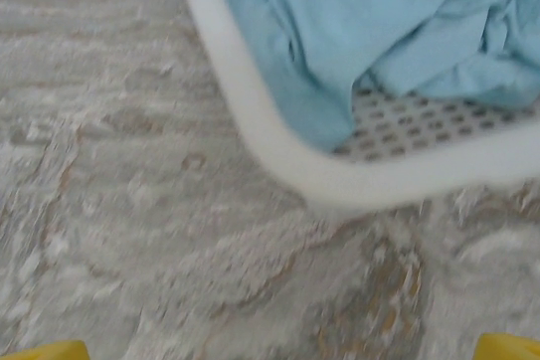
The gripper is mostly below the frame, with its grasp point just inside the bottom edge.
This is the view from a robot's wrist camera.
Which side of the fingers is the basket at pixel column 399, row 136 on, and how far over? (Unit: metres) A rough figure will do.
Right: 0.07 metres
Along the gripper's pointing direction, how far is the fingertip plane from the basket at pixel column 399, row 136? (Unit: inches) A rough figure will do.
About 6 inches
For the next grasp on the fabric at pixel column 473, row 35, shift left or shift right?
Right
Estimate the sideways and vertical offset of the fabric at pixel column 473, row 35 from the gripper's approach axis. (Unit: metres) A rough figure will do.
Right: 0.12 metres; up: 0.07 metres
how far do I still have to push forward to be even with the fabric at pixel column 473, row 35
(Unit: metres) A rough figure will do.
About 0.19 metres
